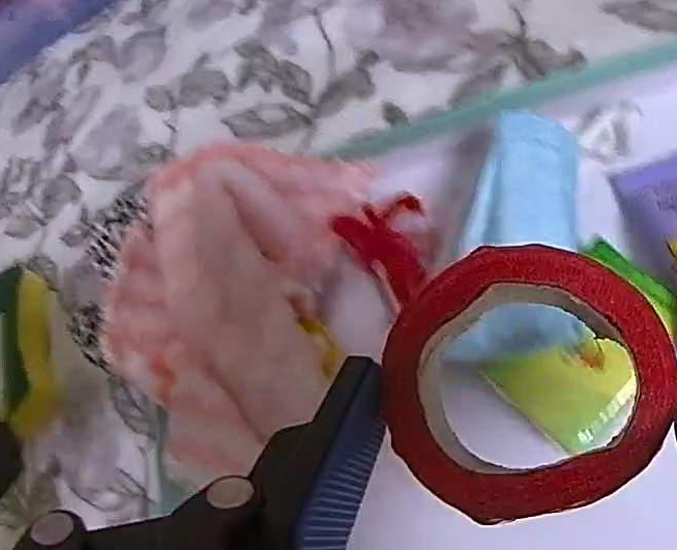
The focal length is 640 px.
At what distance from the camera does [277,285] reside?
9.79 inches

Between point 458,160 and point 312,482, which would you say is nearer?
point 312,482

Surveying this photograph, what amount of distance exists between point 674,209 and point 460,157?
9.9 centimetres

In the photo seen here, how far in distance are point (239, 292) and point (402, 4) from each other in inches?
7.27

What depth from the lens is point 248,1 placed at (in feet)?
1.284

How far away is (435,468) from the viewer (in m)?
0.115

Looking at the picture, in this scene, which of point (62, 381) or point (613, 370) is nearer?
point (613, 370)

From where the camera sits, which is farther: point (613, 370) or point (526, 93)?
point (526, 93)

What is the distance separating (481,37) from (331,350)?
168 mm

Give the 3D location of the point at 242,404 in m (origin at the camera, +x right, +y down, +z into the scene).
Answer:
(-0.040, 0.052, 0.253)

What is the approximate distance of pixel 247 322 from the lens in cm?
24.9

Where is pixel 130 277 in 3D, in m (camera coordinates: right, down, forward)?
(-0.090, 0.003, 0.266)

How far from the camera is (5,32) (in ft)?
1.644

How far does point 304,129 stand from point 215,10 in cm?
14.6

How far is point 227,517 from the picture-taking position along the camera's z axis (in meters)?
0.079

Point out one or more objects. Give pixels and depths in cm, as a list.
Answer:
- pink fluffy sock (221, 291): 25.5 cm
- red tape roll (529, 383): 20.3 cm
- red yarn bow (378, 238): 25.2 cm
- light blue pouch (526, 166): 20.3 cm

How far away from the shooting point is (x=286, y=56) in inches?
13.86

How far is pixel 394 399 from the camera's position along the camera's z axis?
120 millimetres
